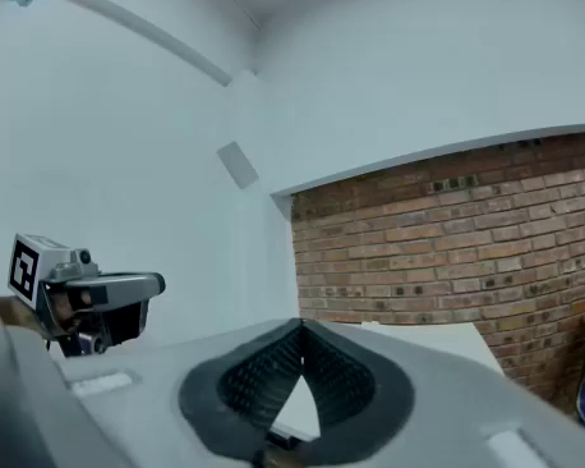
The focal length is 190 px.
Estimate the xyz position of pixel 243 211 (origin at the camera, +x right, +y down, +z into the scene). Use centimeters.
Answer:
(-26.0, -11.7, 99.9)

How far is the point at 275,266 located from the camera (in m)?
0.945

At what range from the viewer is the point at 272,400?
0.257 ft

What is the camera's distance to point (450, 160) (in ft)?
2.124

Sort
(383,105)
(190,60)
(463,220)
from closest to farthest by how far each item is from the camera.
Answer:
(463,220) → (383,105) → (190,60)

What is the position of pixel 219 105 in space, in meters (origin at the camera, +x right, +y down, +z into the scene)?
(-0.439, -0.754, 0.974)

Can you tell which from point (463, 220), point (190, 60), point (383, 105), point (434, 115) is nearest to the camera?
point (434, 115)

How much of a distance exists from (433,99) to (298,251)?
950 mm

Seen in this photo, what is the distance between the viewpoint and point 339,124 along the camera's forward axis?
782 millimetres

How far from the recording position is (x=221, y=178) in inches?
36.88

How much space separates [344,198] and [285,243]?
38.3cm

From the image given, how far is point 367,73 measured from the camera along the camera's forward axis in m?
0.709

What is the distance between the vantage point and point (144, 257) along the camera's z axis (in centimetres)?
62.9

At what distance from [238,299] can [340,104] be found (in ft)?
3.512

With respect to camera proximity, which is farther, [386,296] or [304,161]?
[304,161]

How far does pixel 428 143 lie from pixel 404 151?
9.6cm

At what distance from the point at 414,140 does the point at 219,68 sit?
1148 mm

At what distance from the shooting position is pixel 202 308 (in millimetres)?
763

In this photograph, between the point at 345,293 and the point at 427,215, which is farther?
the point at 345,293

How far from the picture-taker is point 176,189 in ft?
2.488

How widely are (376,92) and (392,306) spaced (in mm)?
942

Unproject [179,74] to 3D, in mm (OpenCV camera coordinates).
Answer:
(-628, -862, 785)

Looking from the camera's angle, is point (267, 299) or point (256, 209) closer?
point (267, 299)
